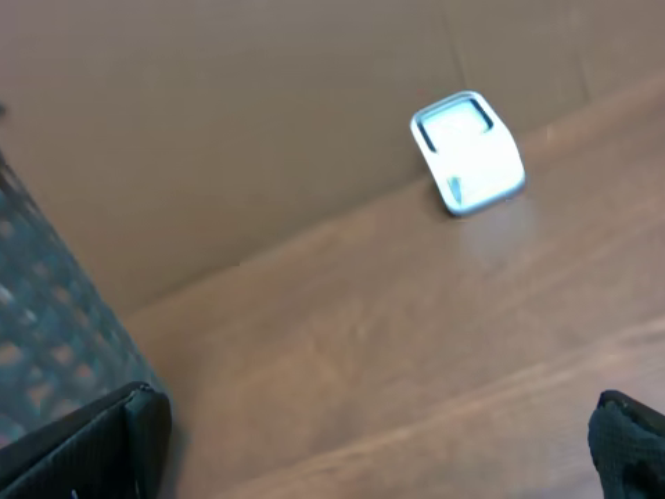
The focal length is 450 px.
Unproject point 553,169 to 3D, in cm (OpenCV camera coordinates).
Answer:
(23.9, -8.6, 46.5)

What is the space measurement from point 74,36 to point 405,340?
0.516 metres

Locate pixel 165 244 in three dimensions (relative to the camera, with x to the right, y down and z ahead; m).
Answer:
(-0.239, -0.007, 0.676)

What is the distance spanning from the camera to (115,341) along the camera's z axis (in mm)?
343

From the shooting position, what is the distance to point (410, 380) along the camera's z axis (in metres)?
0.325

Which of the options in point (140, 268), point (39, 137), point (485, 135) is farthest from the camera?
point (140, 268)

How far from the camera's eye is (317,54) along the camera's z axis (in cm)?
54.7

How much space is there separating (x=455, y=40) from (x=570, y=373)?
425 millimetres

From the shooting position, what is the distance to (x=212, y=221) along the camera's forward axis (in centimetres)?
65.7

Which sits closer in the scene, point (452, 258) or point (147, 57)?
point (452, 258)

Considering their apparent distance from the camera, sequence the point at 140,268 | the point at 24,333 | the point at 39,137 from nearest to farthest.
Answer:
the point at 24,333 → the point at 39,137 → the point at 140,268

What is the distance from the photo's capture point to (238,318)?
531 millimetres

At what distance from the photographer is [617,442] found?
0.266 feet

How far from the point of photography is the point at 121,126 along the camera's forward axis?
59.8 centimetres

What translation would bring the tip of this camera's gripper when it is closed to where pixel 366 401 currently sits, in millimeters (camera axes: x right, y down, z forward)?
(17, 77, 234)

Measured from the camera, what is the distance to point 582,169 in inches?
17.27

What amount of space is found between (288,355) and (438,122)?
0.989ft

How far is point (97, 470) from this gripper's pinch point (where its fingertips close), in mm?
51

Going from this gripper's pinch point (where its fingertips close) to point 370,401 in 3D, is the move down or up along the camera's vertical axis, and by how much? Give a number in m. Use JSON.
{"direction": "down", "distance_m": 0.077}

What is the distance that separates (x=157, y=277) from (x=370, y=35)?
18.11 inches

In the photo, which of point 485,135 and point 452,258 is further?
point 485,135

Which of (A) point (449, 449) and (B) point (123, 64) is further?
(B) point (123, 64)

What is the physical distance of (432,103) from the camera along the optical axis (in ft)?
1.866

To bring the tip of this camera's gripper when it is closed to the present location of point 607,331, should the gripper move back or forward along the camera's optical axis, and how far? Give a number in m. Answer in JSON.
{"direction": "forward", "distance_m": 0.180}

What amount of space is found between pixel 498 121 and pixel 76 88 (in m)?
0.503

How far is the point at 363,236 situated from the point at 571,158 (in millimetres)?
251

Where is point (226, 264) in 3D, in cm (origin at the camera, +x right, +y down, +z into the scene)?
(-15.5, 2.2, 68.6)
